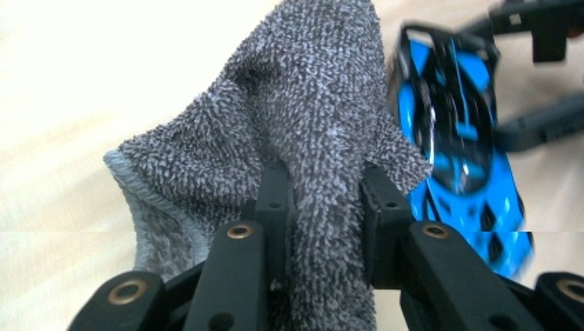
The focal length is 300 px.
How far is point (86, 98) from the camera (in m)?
0.168
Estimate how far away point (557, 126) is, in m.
0.145
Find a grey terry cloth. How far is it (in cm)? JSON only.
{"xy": [291, 106], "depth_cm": 9.1}
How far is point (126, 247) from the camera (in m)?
0.133
